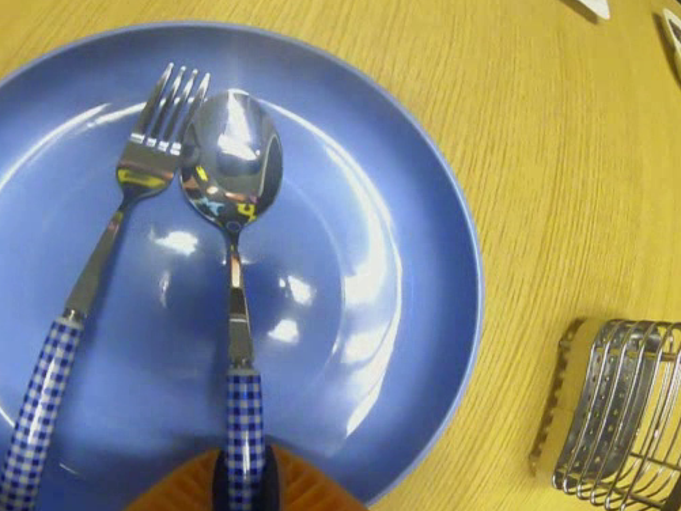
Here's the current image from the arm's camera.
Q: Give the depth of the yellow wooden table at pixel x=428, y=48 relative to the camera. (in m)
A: 0.194 m
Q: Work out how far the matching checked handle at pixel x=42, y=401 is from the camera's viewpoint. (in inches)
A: 3.9 in
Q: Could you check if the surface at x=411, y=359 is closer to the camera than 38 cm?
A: Yes
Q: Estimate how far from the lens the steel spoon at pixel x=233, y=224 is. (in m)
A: 0.145 m
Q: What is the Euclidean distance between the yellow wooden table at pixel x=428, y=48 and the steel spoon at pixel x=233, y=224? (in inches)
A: 5.6 in
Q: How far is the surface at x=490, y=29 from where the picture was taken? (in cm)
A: 20.9 cm
